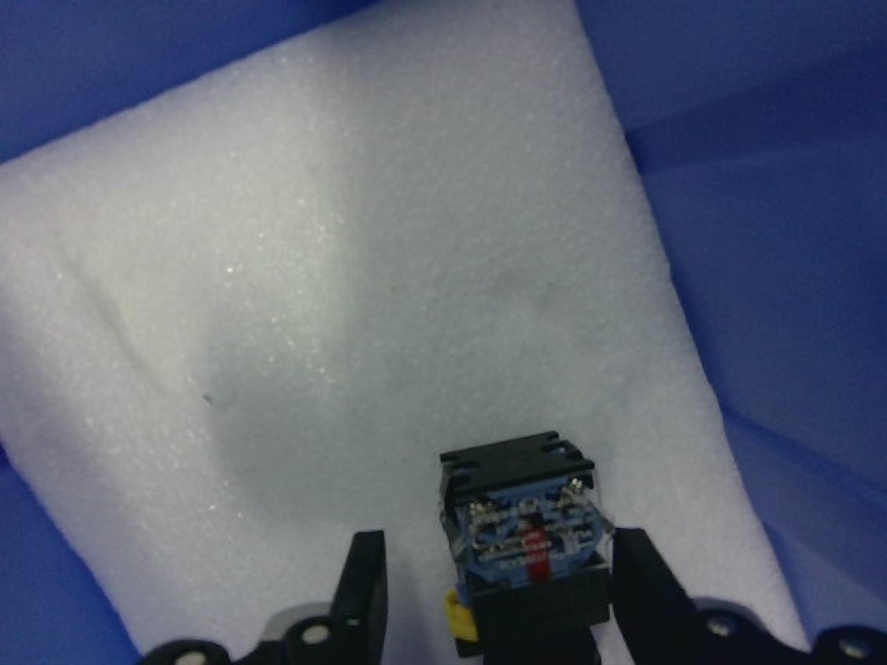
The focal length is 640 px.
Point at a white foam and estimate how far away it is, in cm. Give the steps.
Position in the image: (362, 255)
Edges: (52, 516), (673, 292)
Span in the image = sqrt((673 - 52)^2 + (516 - 292)^2) = 660 px
Actual span: about 17.0 cm
Distance = focal length * actual span / span in the image = 640 * 17.0 / 660 = 16.5 cm
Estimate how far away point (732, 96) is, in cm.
11.9
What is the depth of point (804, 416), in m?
0.14
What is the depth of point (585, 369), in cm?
17.4
